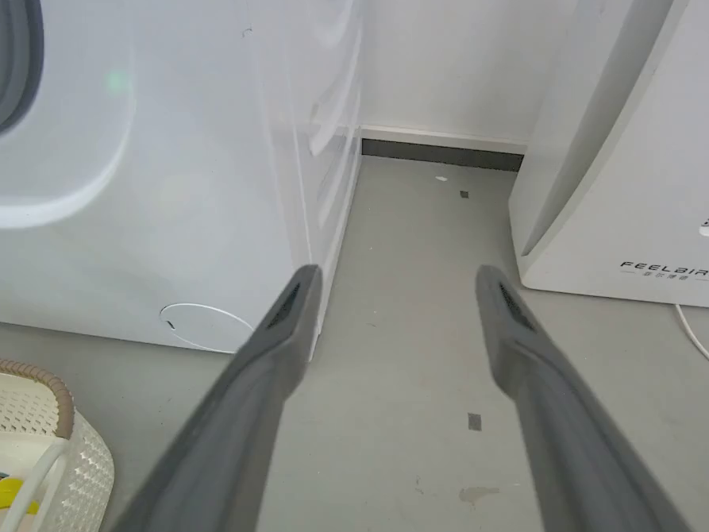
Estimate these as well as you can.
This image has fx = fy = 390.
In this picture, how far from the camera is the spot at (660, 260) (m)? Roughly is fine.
0.49 m

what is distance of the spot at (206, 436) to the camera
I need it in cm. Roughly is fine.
7 cm

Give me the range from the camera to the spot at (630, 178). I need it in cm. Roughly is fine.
40 cm

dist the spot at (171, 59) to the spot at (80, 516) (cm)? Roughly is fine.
40 cm

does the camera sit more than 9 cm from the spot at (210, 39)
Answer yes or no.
yes

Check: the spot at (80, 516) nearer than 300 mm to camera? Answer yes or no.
no

